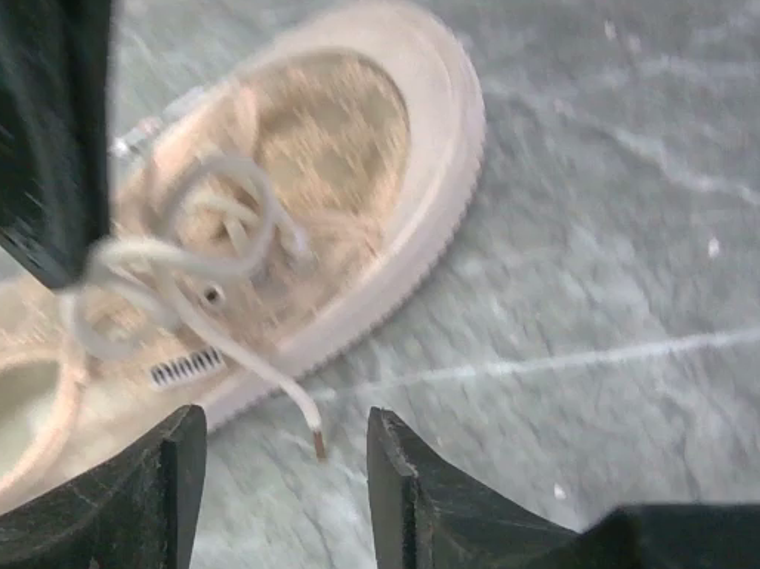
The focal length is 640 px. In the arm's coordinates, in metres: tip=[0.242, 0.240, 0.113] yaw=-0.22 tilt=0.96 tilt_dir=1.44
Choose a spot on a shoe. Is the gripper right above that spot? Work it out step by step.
Shoe: at (357, 160)
Spot straight below the gripper: (330, 411)
Offset right in the picture ≈ 0.014 m
Offset up in the picture ≈ 0.086 m
Picture right, in the arm's axes = (cos(yaw), sin(yaw)) = (cos(-0.22), sin(-0.22)) = (0.976, -0.218)
Picture up, in the arm's axes = (-sin(yaw), cos(yaw)) = (0.218, 0.976)
Move = offset right × picture right + offset up × picture up = 0.014 × (0.976, -0.218) + 0.086 × (0.218, 0.976) = (0.032, 0.081) m
New position = tip + move = (0.242, 0.240) + (0.032, 0.081) = (0.274, 0.321) m
Distance to move = √(0.032² + 0.081²) = 0.087 m
Lined up (within 0.02 m)? 0.087 ≥ 0.02, so no
